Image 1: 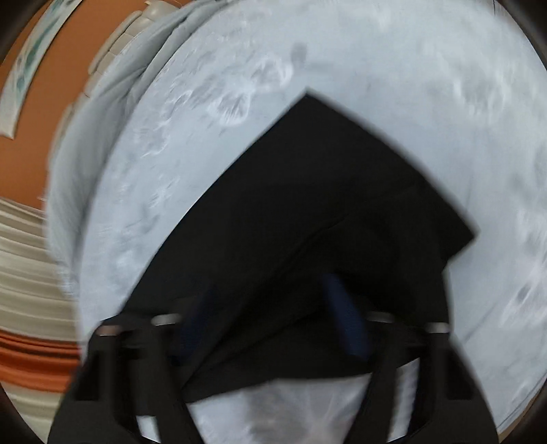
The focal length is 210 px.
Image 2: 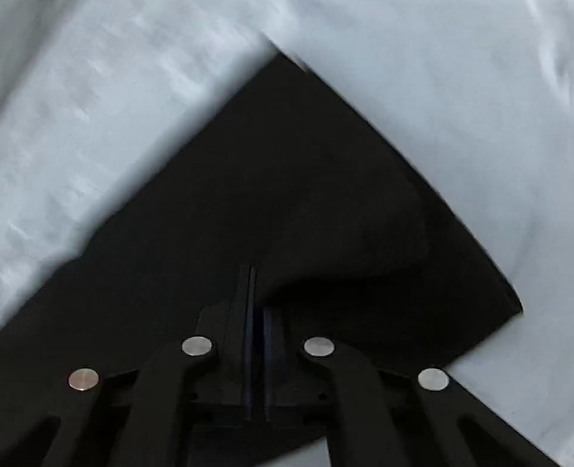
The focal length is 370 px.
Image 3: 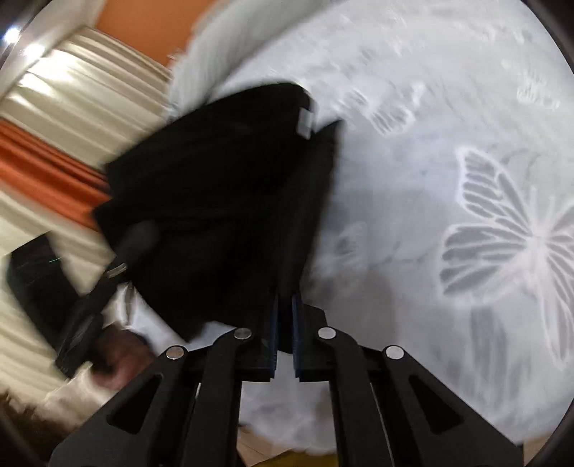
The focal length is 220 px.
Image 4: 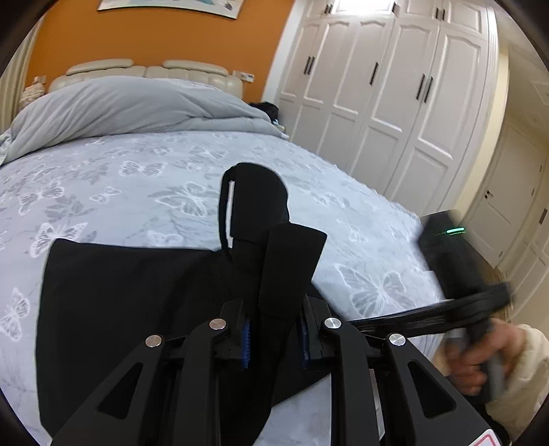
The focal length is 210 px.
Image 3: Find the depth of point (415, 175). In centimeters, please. 14.5
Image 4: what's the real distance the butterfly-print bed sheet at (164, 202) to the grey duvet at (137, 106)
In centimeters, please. 66.0
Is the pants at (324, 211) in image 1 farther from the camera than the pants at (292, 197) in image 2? No
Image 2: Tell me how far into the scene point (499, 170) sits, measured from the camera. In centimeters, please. 12.2
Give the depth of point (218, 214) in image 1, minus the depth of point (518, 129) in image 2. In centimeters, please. 5.8
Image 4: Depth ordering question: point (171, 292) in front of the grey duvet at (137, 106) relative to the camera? Yes
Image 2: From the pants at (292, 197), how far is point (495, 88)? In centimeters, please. 10.2
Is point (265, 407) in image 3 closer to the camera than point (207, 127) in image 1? Yes
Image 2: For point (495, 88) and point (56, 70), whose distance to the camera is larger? point (56, 70)
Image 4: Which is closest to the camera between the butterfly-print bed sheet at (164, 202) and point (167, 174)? butterfly-print bed sheet at (164, 202)
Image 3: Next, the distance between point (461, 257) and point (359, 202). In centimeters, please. 9.3
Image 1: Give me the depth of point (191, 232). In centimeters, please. 19.2
